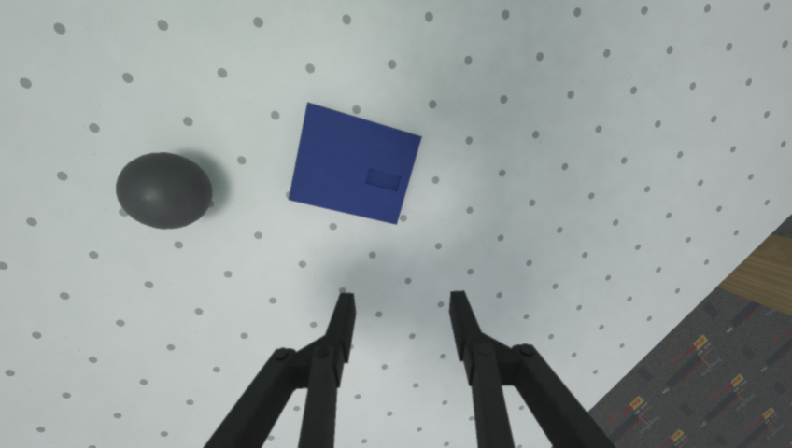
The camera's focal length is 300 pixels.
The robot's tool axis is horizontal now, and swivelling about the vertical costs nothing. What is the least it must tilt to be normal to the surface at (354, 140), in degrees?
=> 90
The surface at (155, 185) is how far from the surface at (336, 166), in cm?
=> 9.3
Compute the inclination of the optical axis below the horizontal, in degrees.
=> 72
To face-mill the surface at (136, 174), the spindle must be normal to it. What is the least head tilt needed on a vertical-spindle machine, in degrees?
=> 35
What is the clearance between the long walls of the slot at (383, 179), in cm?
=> 1.0
